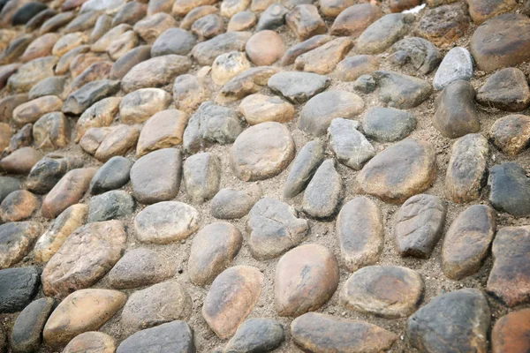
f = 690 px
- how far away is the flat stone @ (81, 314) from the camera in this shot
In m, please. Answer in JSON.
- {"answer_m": 1.12}
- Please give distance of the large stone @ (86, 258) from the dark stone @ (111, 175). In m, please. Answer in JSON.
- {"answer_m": 0.20}
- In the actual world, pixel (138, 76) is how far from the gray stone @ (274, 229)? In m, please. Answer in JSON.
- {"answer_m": 0.59}
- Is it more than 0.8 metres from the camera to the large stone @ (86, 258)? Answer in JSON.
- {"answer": true}
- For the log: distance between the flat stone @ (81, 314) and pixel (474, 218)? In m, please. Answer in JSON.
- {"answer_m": 0.64}
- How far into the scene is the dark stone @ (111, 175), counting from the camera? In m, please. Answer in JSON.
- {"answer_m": 1.34}
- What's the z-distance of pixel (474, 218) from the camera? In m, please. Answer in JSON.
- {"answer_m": 1.01}
